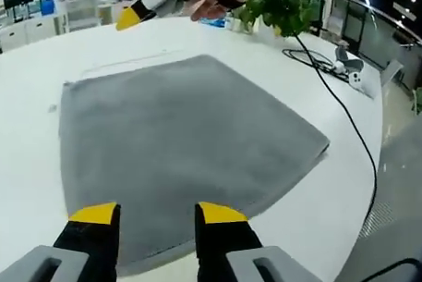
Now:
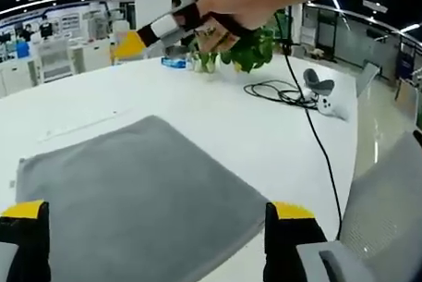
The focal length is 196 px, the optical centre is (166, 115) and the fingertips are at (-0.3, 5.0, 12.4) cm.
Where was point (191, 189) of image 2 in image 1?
[255, 115]
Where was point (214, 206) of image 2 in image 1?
[279, 132]
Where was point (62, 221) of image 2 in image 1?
[120, 137]
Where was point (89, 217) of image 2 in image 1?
[153, 133]
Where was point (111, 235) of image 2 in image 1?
[178, 149]
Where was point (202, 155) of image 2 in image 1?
[259, 90]
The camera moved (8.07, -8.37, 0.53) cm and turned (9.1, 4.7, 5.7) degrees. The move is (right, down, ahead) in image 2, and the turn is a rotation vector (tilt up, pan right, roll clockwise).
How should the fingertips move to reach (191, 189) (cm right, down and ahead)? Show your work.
Same point in image 1: (255, 115)
Lens distortion: too large to triangulate
Depth ≈ 29.8 cm
Right of the camera ≈ 4.0 cm
Down from the camera ≈ 11.8 cm
From the fingertips = (right, down, depth) − fingertips = (4.0, 11.8, 29.8) − (-0.3, 5.0, 12.4) = (4.3, 6.8, 17.4) cm
Between the fingers? no
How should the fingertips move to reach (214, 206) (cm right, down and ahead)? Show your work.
Same point in image 1: (279, 132)
Lens distortion: too large to triangulate
Depth ≈ 26.2 cm
Right of the camera ≈ 7.2 cm
Down from the camera ≈ 13.5 cm
From the fingertips = (right, down, depth) − fingertips = (7.2, 13.5, 26.2) − (-0.3, 5.0, 12.4) = (7.5, 8.5, 13.8) cm
Between the fingers? no
